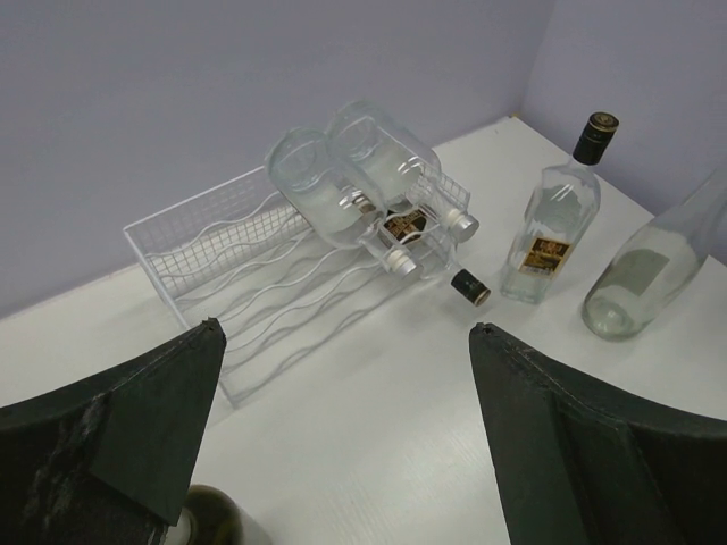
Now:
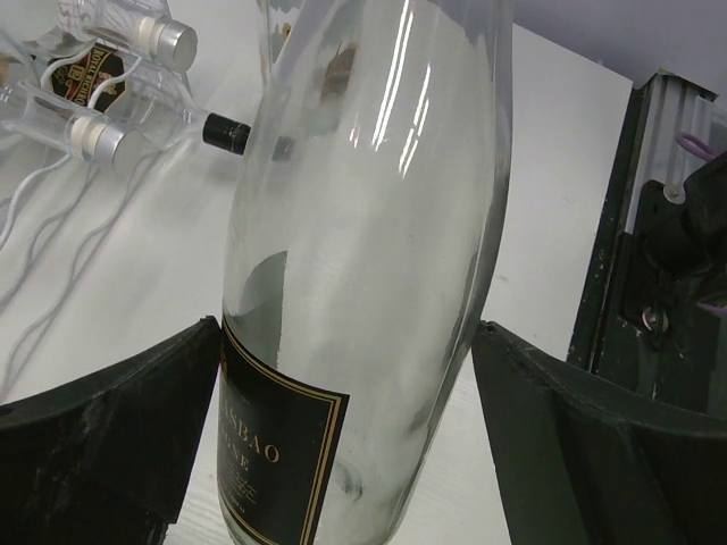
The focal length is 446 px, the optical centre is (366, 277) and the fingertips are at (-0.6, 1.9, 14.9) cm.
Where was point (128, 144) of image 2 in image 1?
[415, 272]
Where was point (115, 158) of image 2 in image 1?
[405, 277]
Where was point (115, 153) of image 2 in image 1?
[406, 275]
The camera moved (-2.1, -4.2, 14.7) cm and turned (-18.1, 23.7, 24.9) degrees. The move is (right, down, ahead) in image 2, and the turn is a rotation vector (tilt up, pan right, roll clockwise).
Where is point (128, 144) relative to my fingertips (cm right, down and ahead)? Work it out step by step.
In image 1: (415, 272)
Lens distortion: small
Corrected for the turn = (415, 272) rotated by (18.1, -23.7, -24.9) degrees = (187, 145)
Parallax in x = 187 - 128 = 59 px
Pixels from centre = 187 - 366 = -179 px
Depth = (focal length * move right - pixels from centre * move ahead) / parallax = (446 * (-2.1) - (-179) * 14.7) / 59 = (-936.6 - (-2631.3)) / 59 = 1694.7 / 59 = 28.7 cm
Right of the camera ≈ -15.5 cm
Down from the camera ≈ -8.6 cm
Offset = (right, down, depth) - fingertips = (-15.5, -8.6, 28.7) - (-0.6, 1.9, 14.9) = (-14.9, -10.5, 13.8) cm
Would the fingertips close on that exact spot? no
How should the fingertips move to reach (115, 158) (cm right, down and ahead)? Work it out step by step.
In image 1: (405, 277)
Lens distortion: small
Corrected for the turn = (405, 277) rotated by (18.1, -23.7, -24.9) degrees = (179, 155)
Parallax in x = 179 - 115 = 64 px
Pixels from centre = 179 - 366 = -187 px
Depth = (focal length * move right - pixels from centre * move ahead) / parallax = (446 * (-2.1) - (-187) * 14.7) / 64 = (-936.6 - (-2748.9)) / 64 = 1812.3 / 64 = 28.3 cm
Right of the camera ≈ -16.1 cm
Down from the camera ≈ -7.7 cm
Offset = (right, down, depth) - fingertips = (-16.1, -7.7, 28.3) - (-0.6, 1.9, 14.9) = (-15.5, -9.6, 13.4) cm
Would the fingertips close on that exact spot? no
